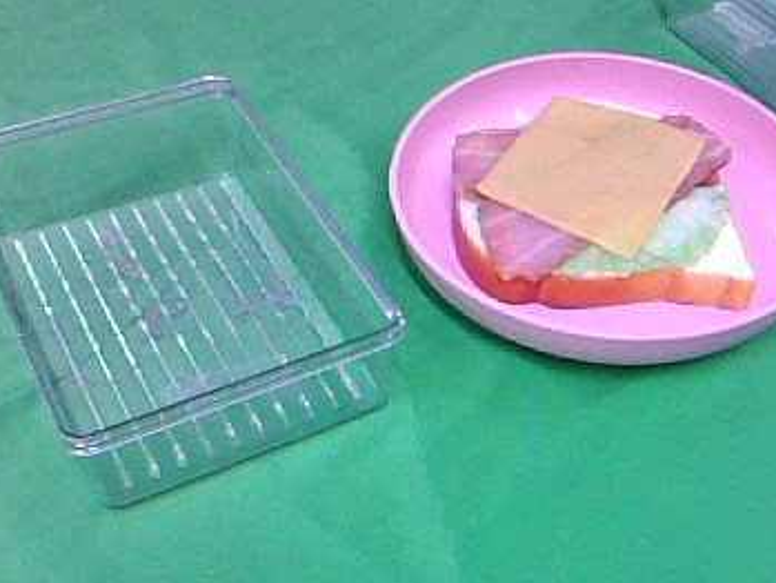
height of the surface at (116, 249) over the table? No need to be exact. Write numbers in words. Zero inches
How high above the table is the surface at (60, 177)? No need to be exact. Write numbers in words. One inch
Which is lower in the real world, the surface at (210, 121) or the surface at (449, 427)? The surface at (449, 427)
